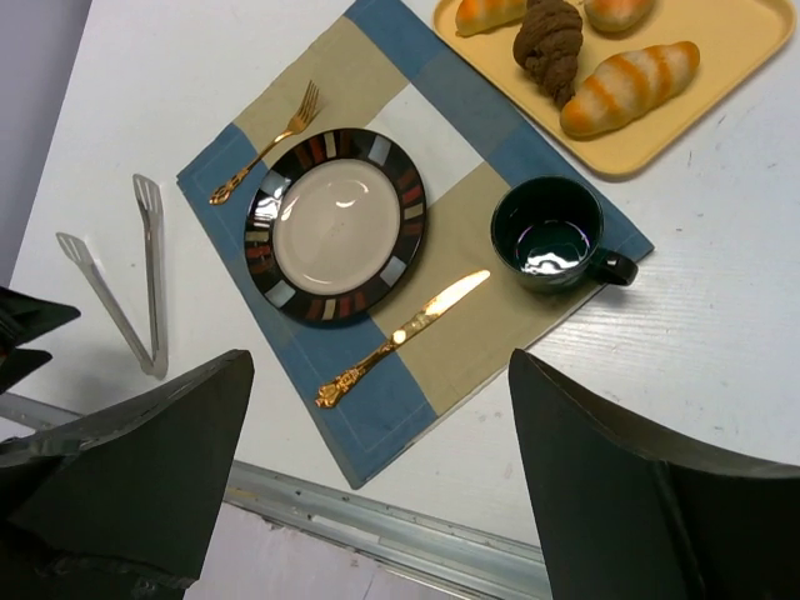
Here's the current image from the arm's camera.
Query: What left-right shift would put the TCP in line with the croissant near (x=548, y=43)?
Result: It comes to 5.6 in to the right.
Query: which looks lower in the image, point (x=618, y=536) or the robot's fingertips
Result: Point (x=618, y=536) is lower in the image.
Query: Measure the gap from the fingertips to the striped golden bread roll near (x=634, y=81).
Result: Around 16.8 in, I'd say.
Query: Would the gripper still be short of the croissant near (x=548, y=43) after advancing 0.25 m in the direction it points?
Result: yes
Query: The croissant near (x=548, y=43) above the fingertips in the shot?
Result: Yes.
